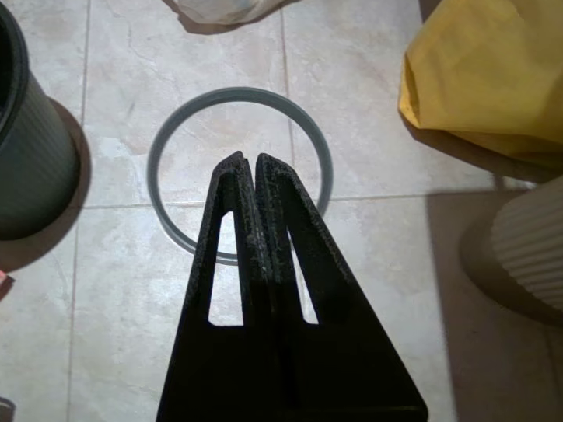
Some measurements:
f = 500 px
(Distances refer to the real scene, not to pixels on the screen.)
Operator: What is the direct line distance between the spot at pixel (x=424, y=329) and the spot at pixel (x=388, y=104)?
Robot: 31.6 cm.
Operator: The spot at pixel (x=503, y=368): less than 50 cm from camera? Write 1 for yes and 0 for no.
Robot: 0
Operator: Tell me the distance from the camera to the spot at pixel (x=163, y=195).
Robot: 68.9 cm.
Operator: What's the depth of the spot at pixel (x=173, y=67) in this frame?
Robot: 73.1 cm.
